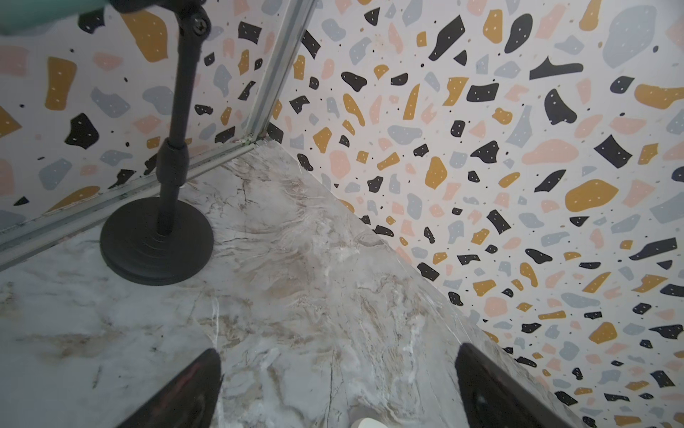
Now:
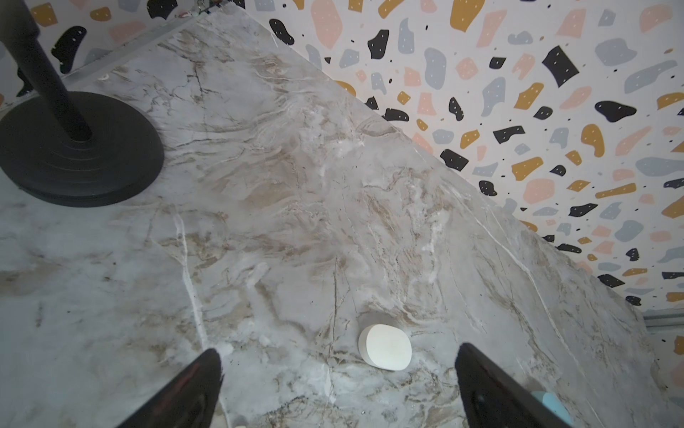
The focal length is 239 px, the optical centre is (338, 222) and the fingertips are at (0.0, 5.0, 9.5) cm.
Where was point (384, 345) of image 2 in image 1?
out of view
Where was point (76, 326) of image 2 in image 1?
[122, 391]
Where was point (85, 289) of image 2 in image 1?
[136, 357]
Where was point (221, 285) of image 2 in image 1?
[241, 365]
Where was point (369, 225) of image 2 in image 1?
[361, 322]
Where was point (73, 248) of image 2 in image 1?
[134, 319]
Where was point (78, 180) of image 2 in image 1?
[153, 264]
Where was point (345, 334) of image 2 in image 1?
[337, 426]
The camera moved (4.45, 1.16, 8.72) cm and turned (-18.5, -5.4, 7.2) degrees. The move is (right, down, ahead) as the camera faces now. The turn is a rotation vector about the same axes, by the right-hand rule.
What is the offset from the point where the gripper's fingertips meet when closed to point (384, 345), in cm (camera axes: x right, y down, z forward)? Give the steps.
Same point in image 1: out of view, so can't triangulate
Depth ≈ 26.0 cm
Right of the camera ≈ 5.1 cm
Down from the camera ≈ 12.6 cm
From the fingertips = (right, down, depth) − fingertips = (5.1, 12.6, 26.0) − (0.0, 5.0, 9.5) = (5.1, 7.6, 16.5) cm
Would closing now pinch that exact spot? no
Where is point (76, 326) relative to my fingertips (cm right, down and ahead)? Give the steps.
Same point in image 1: (122, 391)
Lens distortion: small
Corrected for the turn = (122, 391) rotated by (18.5, 5.4, -7.2) degrees = (201, 305)
Disparity in x = 201 − 76 = 125 px
Pixels from centre = 201 − 338 = -137 px
Depth = (focal length × move right − pixels from centre × move ahead) / disparity = (239 × 4.45 − (-137) × 8.72) / 125 = (1063.55 − (-1194.64)) / 125 = 2258.19 / 125 = 18.1 cm
Right of the camera ≈ -20.0 cm
Down from the camera ≈ 7.4 cm
From the fingertips = (right, down, depth) − fingertips = (-20.0, 7.4, 18.1) − (0.0, 5.0, 9.5) = (-20.0, 2.4, 8.6) cm
Would closing now pinch that exact spot? no
